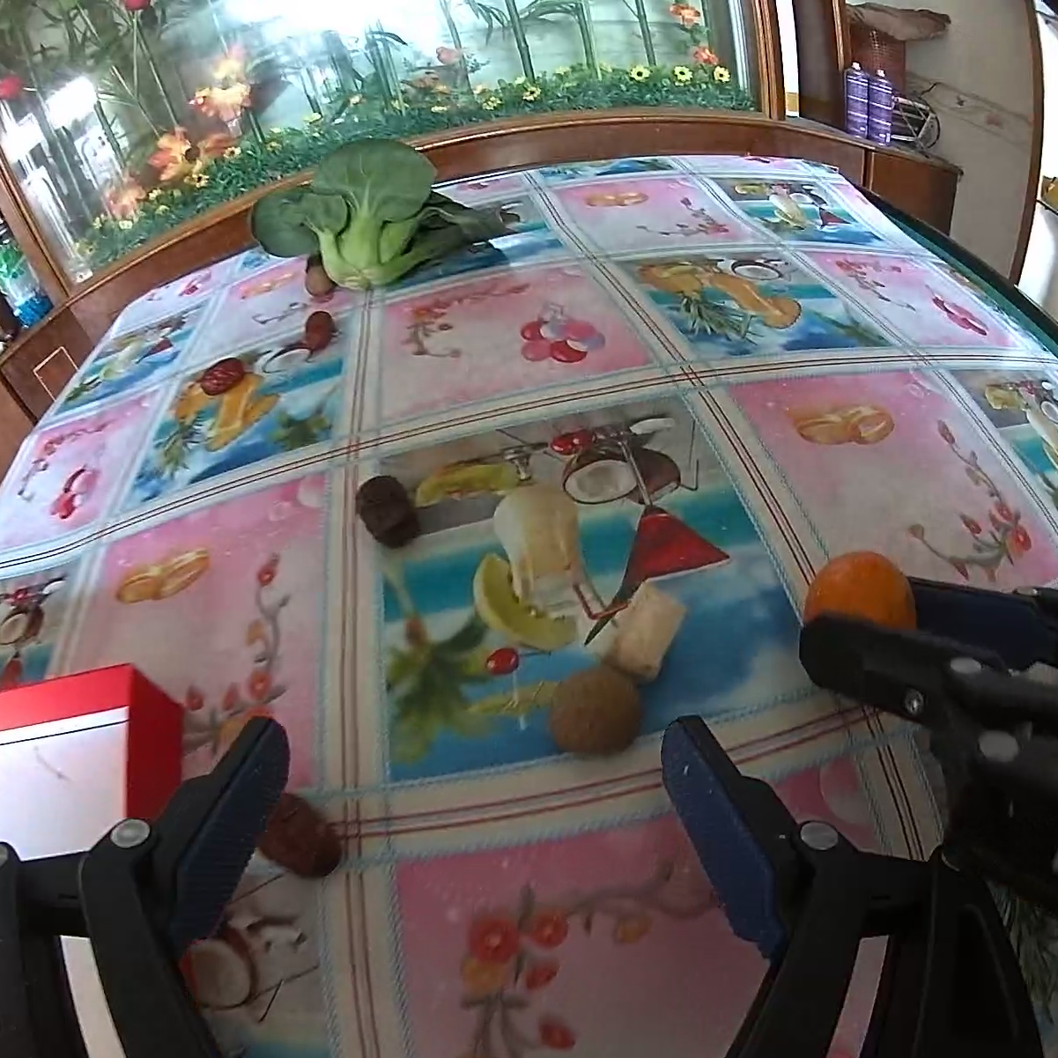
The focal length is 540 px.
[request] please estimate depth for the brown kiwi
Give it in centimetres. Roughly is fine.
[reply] 12 centimeters
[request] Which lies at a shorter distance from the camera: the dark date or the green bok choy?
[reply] the dark date
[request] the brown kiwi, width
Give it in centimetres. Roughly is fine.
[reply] 2 centimeters
